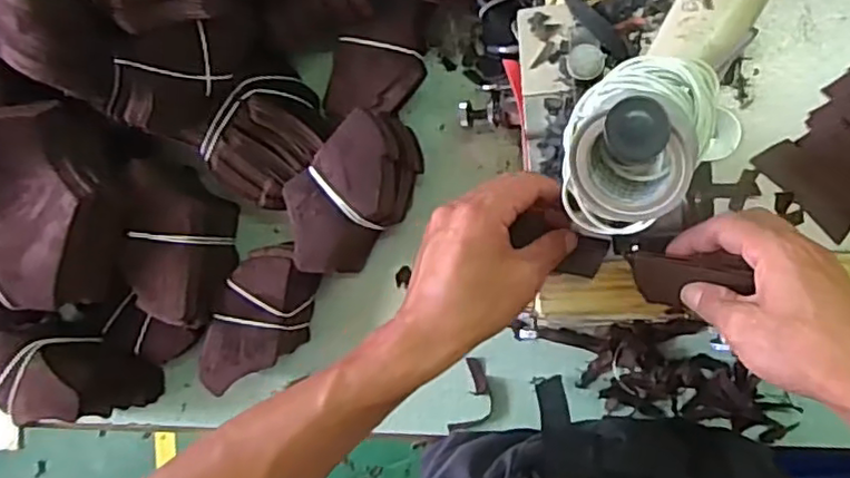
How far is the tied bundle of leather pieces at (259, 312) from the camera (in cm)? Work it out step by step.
Edges: (278, 247), (219, 396)
True size ≈ 14.4 cm
Size in the image = sqrt((278 - 219)^2 + (396 - 247)^2) = 160 px
Focal length ≈ 680 px
Distance = focal length * true size / size in the image = 680 * 14.4 / 160 = 61.2 cm
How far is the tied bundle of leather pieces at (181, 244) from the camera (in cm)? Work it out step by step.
Edges: (184, 167), (178, 328)
True size ≈ 14.4 cm
Size in the image = sqrt((184 - 178)^2 + (328 - 167)^2) = 161 px
Distance = focal length * true size / size in the image = 680 * 14.4 / 161 = 60.8 cm
